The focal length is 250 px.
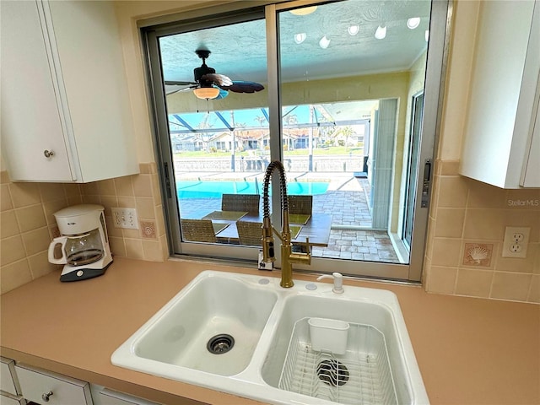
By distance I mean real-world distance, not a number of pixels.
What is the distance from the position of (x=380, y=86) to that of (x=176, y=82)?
1457 mm

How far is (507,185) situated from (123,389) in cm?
106

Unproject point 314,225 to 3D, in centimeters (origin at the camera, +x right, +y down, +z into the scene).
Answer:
(24, 13, 137)

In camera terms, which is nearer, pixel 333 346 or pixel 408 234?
pixel 333 346

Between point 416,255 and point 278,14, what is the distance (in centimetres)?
108

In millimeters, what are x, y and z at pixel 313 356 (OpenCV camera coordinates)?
(158, 560, 920)

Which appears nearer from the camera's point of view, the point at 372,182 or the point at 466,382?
the point at 466,382

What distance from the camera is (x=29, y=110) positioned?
90cm

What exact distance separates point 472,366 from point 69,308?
52.0 inches

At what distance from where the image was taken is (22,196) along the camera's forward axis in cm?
110

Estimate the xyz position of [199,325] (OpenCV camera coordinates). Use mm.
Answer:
(-292, 510, 1051)

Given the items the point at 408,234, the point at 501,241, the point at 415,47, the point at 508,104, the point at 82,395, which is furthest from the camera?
the point at 415,47

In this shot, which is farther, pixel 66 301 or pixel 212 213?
pixel 212 213

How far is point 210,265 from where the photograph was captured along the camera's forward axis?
1242mm

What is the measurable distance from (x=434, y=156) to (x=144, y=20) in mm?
1289

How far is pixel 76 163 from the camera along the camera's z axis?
0.91 metres

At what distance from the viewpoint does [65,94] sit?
87 centimetres

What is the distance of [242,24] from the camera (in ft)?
3.56

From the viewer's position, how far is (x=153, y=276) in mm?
1171

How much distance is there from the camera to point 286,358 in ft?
2.85

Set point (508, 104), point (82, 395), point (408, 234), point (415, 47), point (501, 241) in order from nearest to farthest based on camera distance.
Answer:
point (508, 104)
point (82, 395)
point (501, 241)
point (408, 234)
point (415, 47)

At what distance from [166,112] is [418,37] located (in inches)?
47.2

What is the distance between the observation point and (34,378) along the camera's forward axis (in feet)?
2.58
